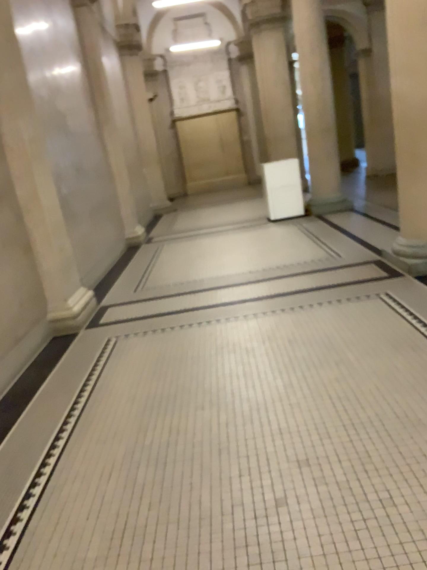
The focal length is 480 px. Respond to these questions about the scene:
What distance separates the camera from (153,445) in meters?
2.48

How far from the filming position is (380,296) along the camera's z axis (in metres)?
3.97

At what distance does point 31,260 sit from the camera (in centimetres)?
423

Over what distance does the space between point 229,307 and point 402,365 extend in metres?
1.85

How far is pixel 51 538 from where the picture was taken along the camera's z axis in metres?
1.97

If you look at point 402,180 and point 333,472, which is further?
point 402,180

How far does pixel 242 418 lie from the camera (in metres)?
2.58

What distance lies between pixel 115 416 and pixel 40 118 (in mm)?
3092

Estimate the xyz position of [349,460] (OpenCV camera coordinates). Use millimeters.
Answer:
(589, 775, 2105)

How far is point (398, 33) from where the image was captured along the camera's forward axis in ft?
13.4

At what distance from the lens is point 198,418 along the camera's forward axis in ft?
8.71

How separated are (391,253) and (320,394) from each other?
2678 mm

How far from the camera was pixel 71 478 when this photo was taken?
7.64ft

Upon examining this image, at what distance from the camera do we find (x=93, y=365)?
3.63 metres

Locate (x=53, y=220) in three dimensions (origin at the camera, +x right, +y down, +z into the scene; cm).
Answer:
(-149, -58, 447)

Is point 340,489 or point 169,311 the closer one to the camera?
point 340,489

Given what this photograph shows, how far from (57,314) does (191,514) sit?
2942mm

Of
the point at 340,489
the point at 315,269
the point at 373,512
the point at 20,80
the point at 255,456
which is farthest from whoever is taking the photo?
the point at 315,269

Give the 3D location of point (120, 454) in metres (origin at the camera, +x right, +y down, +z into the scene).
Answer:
(-0.48, 0.87, 2.45)

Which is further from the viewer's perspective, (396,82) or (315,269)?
(315,269)

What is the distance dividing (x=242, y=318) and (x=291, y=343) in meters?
0.73

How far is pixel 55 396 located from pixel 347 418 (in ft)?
6.28

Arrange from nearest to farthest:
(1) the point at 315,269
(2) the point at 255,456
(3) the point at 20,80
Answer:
(2) the point at 255,456
(3) the point at 20,80
(1) the point at 315,269
